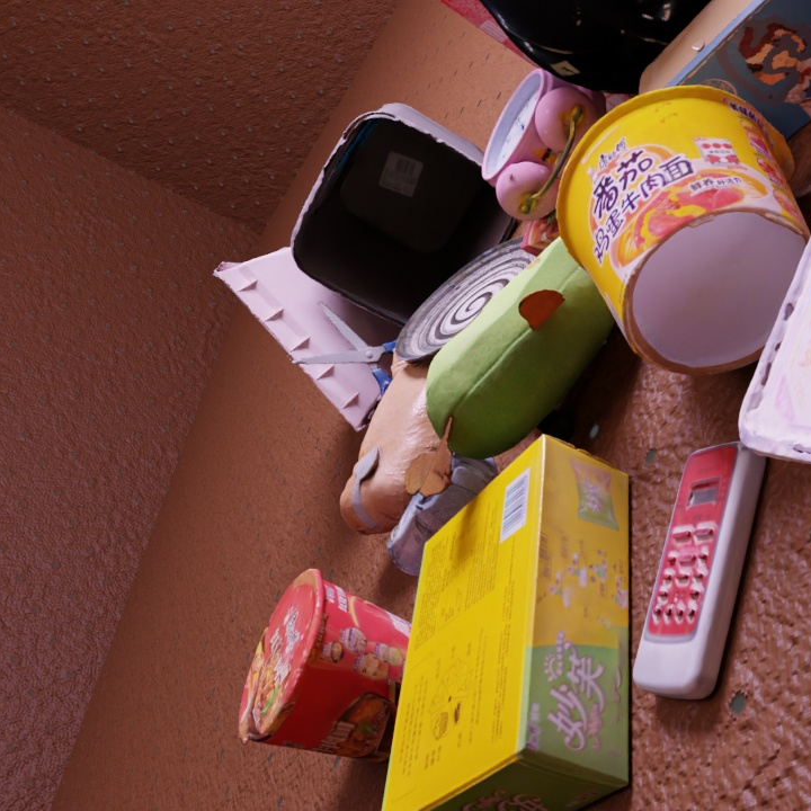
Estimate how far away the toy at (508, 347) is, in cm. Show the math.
Edge pixels: (438, 436), (595, 283)
Physical size ~ 15.6 cm
Size in pixels = sqrt((595 - 438)**2 + (436 - 283)**2) = 219 px
Focal length ~ 1030 px
Depth = focal length * physical size / size in pixels = 1030 * 15.6 / 219 = 73.4 cm
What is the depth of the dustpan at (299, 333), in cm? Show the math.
Edge pixels: (219, 264), (366, 426)
Physical size ~ 24.9 cm
Size in pixels = sqrt((366 - 219)**2 + (426 - 264)**2) = 219 px
Depth = focal length * physical size / size in pixels = 1030 * 24.9 / 219 = 117.1 cm
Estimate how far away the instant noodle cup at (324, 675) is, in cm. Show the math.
Edge pixels: (316, 568), (284, 746)
Physical size ~ 14.1 cm
Size in pixels = sqrt((316 - 284)**2 + (746 - 568)**2) = 181 px
Depth = focal length * physical size / size in pixels = 1030 * 14.1 / 181 = 80.2 cm
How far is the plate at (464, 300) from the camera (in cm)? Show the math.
Edge pixels: (399, 359), (520, 239)
Physical size ~ 16.2 cm
Size in pixels = sqrt((520 - 399)**2 + (359 - 239)**2) = 170 px
Depth = focal length * physical size / size in pixels = 1030 * 16.2 / 170 = 98.2 cm
